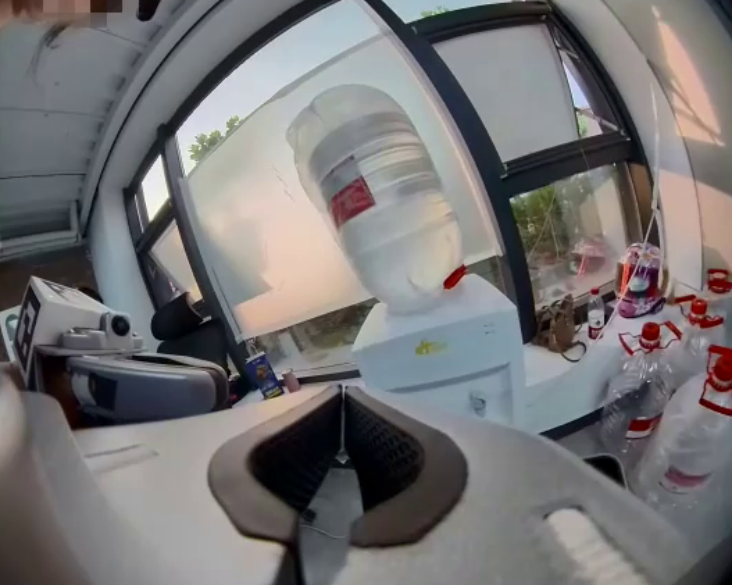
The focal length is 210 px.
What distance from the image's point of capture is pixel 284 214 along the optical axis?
990mm

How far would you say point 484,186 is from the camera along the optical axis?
69.6cm

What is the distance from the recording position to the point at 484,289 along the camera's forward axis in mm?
382

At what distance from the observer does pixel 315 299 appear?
109.0 centimetres

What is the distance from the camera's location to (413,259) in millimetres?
347

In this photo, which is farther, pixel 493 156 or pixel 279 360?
pixel 279 360

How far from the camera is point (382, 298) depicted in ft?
1.380

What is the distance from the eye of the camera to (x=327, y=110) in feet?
0.980

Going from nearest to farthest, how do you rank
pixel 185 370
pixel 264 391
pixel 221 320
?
1. pixel 185 370
2. pixel 221 320
3. pixel 264 391

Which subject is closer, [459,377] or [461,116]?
[459,377]

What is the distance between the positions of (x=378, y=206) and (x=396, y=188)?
0.138ft

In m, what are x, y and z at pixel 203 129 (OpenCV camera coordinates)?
(-1.072, -1.113, 0.946)

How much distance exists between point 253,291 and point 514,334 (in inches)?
50.34

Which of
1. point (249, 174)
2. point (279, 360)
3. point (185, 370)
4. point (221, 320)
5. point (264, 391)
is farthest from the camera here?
point (279, 360)

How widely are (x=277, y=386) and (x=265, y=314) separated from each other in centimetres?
45.4

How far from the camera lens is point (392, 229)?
0.339 metres

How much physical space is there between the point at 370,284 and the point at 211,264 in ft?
4.334

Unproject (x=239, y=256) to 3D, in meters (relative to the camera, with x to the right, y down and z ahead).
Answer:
(-0.766, -0.221, 1.129)

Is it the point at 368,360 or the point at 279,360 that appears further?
the point at 279,360

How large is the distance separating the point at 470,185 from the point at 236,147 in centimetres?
125.3

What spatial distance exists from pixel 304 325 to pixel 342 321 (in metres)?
0.261

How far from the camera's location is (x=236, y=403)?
3.956 ft

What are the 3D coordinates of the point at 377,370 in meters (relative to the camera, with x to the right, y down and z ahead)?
(0.022, 0.145, 0.381)
